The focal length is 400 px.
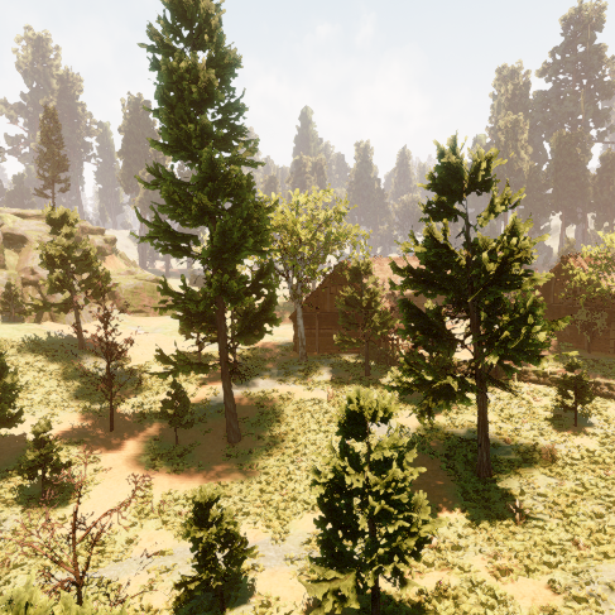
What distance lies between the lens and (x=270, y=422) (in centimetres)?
2483

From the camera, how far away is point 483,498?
16.1m

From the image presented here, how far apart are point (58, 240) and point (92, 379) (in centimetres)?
1055

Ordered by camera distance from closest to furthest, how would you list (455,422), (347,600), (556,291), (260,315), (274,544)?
1. (347,600)
2. (274,544)
3. (455,422)
4. (260,315)
5. (556,291)

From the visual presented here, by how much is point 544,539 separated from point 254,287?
1727cm

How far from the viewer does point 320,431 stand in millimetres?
23305

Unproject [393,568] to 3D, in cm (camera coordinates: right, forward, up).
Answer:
(170, 809, -511)

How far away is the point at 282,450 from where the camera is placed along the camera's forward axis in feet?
72.5

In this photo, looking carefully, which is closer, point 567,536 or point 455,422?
point 567,536

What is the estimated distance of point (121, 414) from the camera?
26.7m

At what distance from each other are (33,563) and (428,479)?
15169 mm

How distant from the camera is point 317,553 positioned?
14.2 m

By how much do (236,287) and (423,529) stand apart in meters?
12.5

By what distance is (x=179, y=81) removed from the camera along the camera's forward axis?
18.3 m

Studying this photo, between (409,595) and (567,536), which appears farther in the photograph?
(567,536)

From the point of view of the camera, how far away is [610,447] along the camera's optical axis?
19.0m

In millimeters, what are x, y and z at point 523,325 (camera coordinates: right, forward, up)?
(7591, 13978, -605)

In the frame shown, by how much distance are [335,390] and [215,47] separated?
2106 centimetres

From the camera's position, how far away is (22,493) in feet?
61.5

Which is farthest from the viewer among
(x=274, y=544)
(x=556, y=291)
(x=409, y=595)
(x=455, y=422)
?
(x=556, y=291)

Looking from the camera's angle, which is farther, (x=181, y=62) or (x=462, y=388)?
(x=181, y=62)

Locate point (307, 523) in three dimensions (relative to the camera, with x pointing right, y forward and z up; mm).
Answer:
(30, 16636, -8663)

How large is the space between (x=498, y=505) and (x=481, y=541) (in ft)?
7.51
